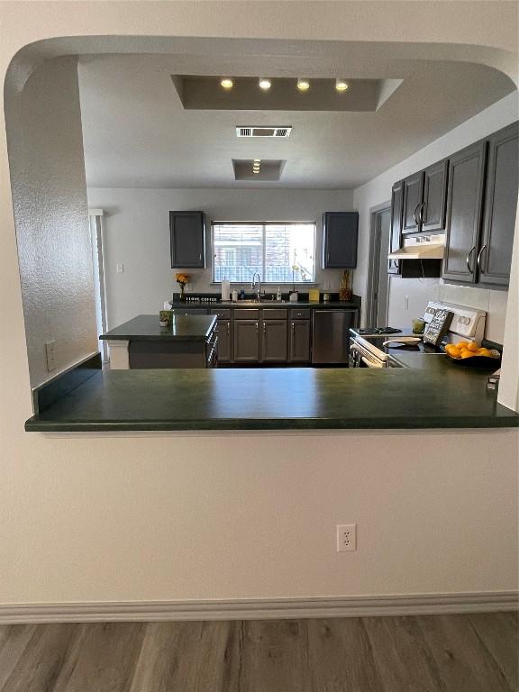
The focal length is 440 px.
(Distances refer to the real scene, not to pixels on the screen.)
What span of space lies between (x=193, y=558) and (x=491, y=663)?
114 centimetres

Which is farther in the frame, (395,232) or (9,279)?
(395,232)

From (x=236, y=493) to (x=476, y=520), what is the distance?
956mm

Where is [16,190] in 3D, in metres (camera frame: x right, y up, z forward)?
(-0.83, 0.53, 1.49)

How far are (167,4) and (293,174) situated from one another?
12.6 feet

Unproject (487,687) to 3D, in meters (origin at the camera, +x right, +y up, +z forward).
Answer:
(0.77, -1.15, 1.47)

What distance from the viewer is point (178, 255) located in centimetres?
611

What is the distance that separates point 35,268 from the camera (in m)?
1.60

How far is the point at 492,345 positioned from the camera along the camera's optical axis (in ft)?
8.75

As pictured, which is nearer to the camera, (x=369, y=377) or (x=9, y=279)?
(x=9, y=279)

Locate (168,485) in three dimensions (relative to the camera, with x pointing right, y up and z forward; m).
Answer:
(-0.34, -0.53, 1.66)

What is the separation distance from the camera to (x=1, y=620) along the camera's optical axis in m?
1.71

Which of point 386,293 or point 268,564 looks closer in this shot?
point 268,564

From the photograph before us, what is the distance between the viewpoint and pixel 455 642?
1.63m

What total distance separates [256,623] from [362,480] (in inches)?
28.0

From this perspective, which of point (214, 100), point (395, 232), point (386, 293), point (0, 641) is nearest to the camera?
point (0, 641)

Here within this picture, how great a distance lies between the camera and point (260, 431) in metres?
1.63

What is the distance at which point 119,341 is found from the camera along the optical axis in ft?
11.0

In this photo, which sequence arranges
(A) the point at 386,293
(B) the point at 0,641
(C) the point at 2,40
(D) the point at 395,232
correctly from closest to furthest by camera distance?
1. (C) the point at 2,40
2. (B) the point at 0,641
3. (D) the point at 395,232
4. (A) the point at 386,293

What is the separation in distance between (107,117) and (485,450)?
296cm

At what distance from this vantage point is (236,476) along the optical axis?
166cm

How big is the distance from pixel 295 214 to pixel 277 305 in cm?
146

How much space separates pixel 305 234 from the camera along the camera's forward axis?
21.3 ft
